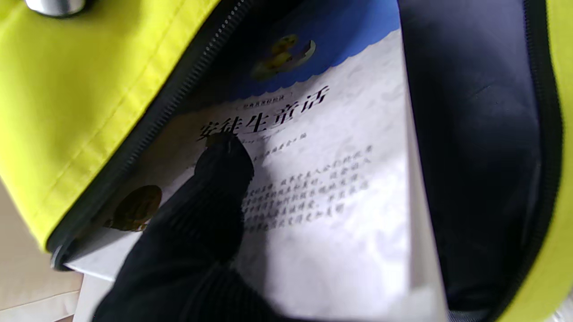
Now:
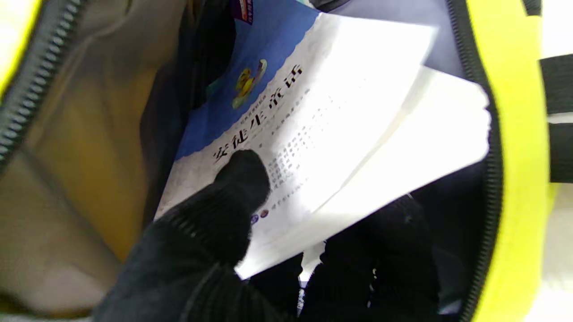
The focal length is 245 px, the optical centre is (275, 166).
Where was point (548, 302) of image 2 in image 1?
out of view
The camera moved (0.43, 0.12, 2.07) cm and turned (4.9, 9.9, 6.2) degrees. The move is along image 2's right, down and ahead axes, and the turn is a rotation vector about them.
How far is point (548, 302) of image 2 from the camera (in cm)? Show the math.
Same point in image 1: out of view, so can't triangulate
Depth ≈ 10.5 cm
